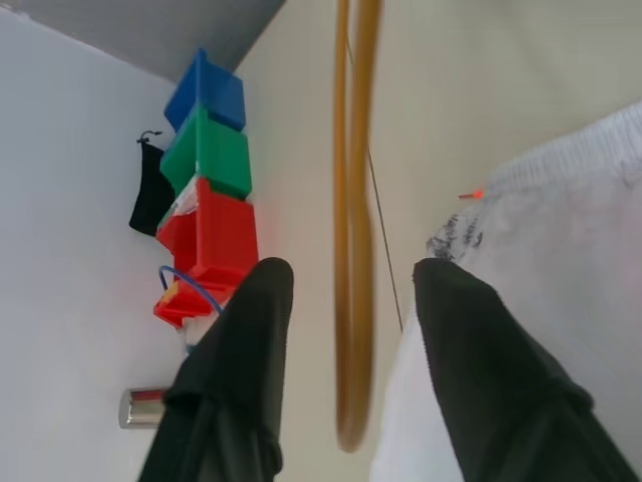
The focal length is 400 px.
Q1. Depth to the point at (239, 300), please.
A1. 8.4 cm

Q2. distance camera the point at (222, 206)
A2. 46.4 cm

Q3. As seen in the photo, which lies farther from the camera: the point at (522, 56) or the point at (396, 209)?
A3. the point at (396, 209)

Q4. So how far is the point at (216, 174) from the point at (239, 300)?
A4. 42.4 cm

